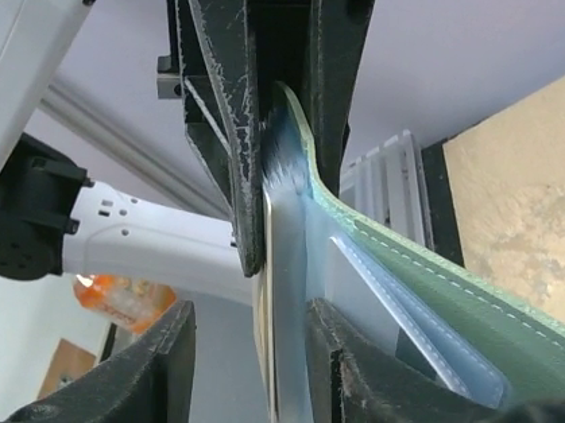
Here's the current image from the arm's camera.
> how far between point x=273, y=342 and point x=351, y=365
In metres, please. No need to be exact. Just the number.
0.07
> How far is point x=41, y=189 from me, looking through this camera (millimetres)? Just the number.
386
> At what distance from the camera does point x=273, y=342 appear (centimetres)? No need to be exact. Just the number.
16
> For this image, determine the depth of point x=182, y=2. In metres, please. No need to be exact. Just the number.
0.18
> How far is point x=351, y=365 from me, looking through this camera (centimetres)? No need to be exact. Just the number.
9
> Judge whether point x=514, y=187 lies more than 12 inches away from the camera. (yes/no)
Yes
